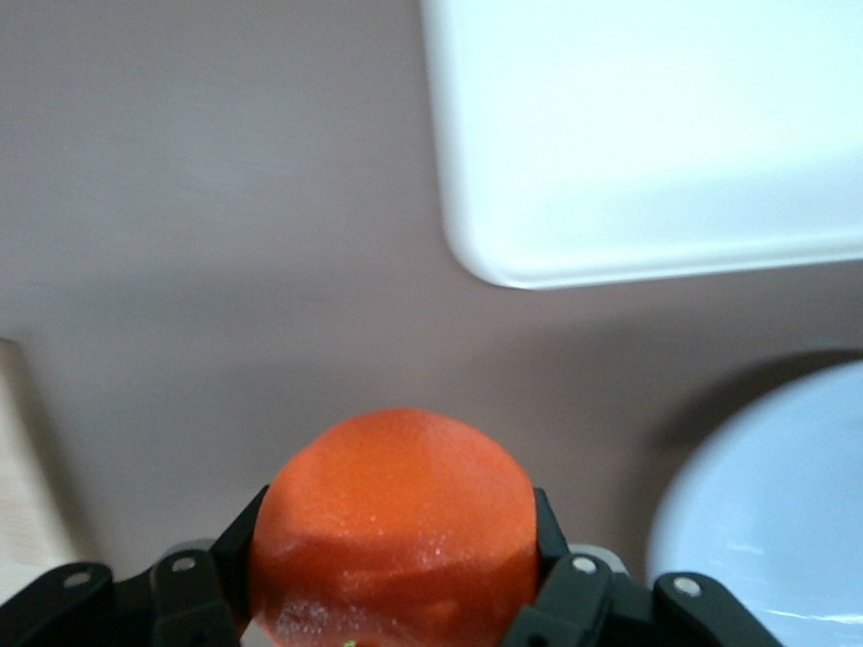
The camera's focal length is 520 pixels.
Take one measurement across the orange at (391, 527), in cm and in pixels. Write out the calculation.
Actual size ≈ 6.5 cm
Opposite edges: (255, 527), (534, 527)
Size in the image = 534 - 255 = 279 px
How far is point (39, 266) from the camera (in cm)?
30.2
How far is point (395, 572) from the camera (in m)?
0.106
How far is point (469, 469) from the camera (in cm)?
12.4
